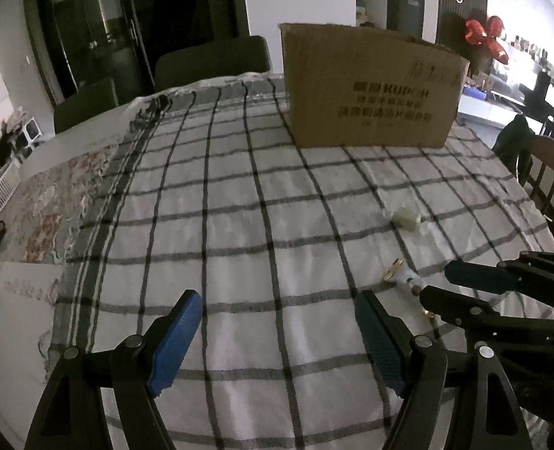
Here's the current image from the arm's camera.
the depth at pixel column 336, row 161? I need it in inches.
Close to 11.0in.

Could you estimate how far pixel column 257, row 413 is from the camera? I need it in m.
Approximately 0.124m.

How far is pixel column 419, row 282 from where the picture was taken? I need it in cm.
It's roughly 16.4cm from the lens.

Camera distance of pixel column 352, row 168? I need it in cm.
It's roughly 26.8cm from the lens.

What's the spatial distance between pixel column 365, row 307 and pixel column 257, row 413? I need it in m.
Straight line: 0.105m.

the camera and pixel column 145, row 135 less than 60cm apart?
yes

